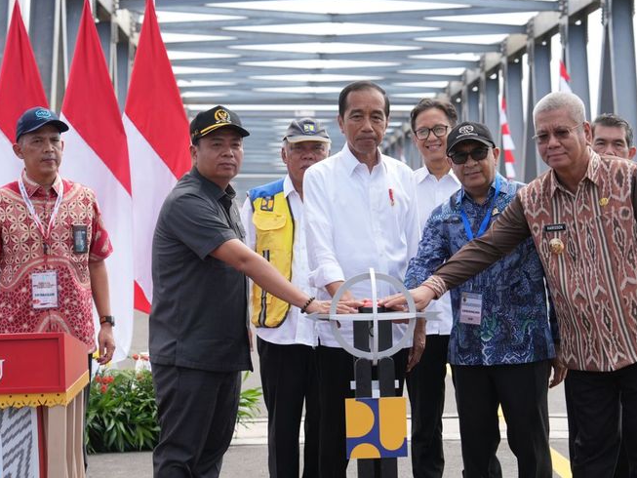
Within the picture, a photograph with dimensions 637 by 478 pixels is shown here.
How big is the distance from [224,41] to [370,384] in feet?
54.4

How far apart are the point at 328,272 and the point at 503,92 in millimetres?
16907

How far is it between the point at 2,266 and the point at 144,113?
2.71 metres

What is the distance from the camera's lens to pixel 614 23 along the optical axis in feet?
48.5

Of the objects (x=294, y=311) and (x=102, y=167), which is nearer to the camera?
(x=294, y=311)

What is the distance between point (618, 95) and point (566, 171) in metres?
11.6

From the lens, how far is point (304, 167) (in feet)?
17.5

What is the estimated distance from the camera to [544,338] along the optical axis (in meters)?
4.27

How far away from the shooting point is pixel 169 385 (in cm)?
420

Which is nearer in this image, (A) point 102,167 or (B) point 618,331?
(B) point 618,331

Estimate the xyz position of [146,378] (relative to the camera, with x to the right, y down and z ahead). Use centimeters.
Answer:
(-117, 95, 679)

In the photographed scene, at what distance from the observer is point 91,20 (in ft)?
23.4

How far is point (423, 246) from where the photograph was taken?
4.53 metres

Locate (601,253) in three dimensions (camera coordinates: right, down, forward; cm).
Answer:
(113, 6, 396)

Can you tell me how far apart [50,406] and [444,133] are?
2.90 m

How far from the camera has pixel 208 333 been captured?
13.8ft

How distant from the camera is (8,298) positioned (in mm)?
4714

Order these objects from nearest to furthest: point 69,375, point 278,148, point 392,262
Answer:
point 69,375 → point 392,262 → point 278,148

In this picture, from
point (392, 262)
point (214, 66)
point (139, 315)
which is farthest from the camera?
point (214, 66)

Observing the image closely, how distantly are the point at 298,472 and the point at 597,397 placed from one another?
1605 mm

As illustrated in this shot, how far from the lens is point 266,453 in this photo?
6.33m

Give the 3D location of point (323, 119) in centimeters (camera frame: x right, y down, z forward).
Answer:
(14, -339, 2825)

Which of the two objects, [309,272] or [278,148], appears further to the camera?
[278,148]
